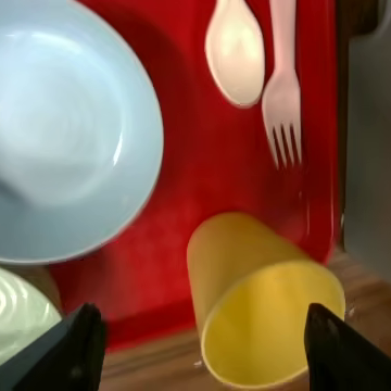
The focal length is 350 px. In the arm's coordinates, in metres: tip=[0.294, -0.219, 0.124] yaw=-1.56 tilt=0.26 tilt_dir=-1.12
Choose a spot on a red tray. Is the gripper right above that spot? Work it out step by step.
Red tray: at (196, 163)
Spot straight below the gripper: (155, 180)
Gap right in the picture ≈ 0.025 m
Gap up in the picture ≈ 0.009 m
Picture right, in the arm's axes = (cos(yaw), sin(yaw)) = (cos(-1.56), sin(-1.56)) = (0.011, -1.000)
Picture up, in the arm's axes = (-sin(yaw), cos(yaw)) = (1.000, 0.011)
Move = gap right × picture right + gap up × picture up = 0.025 × (0.011, -1.000) + 0.009 × (1.000, 0.011) = (0.009, -0.025) m
New position = tip + move = (0.294, -0.219) + (0.009, -0.025) = (0.303, -0.244) m
Length of the move = √(0.009² + (-0.025)²) = 0.027 m
Lined up (within 0.02 m)? 0.027 ≥ 0.02, so no
